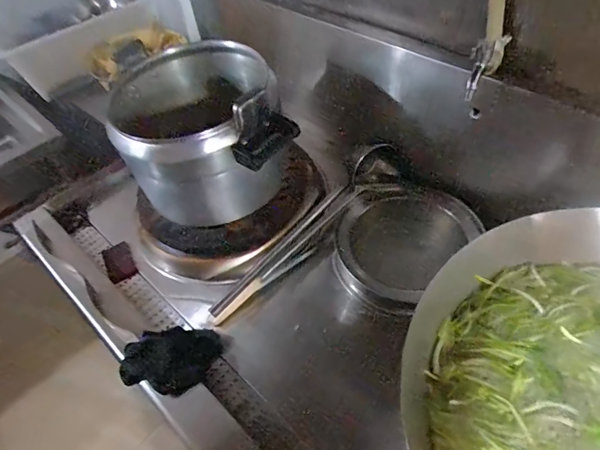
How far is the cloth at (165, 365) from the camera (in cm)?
75.7
